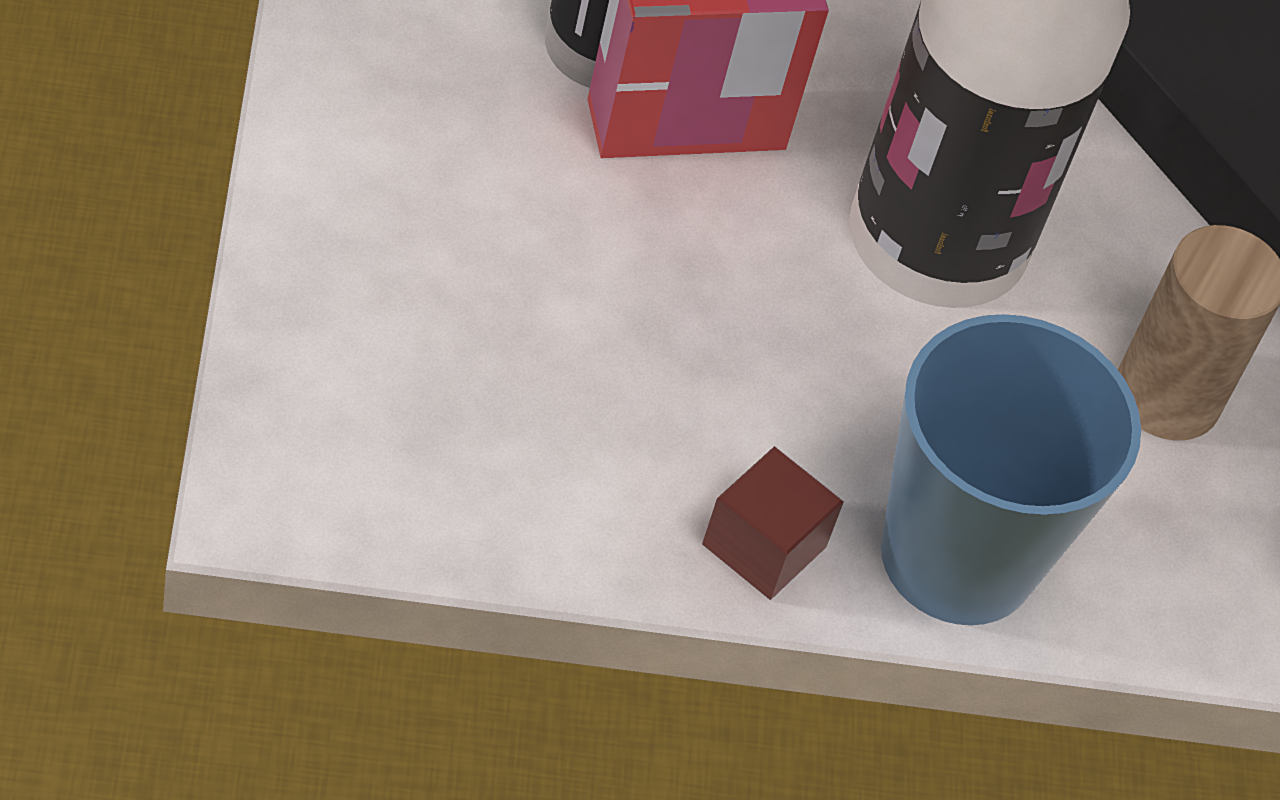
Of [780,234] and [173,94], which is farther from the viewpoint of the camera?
[173,94]

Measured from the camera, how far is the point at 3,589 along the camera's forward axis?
1.790 meters

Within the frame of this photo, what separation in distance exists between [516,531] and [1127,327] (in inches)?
9.59

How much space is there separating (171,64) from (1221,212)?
1.001 meters

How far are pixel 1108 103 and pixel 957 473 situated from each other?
195 millimetres

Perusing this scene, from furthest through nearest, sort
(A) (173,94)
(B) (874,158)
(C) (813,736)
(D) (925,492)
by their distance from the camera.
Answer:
(A) (173,94) → (C) (813,736) → (B) (874,158) → (D) (925,492)

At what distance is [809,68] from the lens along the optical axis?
3.720 feet

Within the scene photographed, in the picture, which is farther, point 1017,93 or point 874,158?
point 874,158

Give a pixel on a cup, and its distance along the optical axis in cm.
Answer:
(1009, 444), 107.1 cm

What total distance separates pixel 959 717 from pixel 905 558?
2.646ft

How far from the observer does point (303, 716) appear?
1.774 m

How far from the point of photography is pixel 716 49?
43.92 inches

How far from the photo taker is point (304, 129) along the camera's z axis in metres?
1.142

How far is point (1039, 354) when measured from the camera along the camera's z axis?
1040 millimetres

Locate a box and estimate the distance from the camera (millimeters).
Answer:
[702, 75], 1126 millimeters

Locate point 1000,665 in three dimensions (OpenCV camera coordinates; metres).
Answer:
(0.119, 0.088, 1.059)

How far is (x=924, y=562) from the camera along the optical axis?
3.414 feet

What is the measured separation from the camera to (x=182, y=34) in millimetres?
2039

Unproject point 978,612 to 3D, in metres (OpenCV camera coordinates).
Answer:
(0.111, 0.070, 1.057)
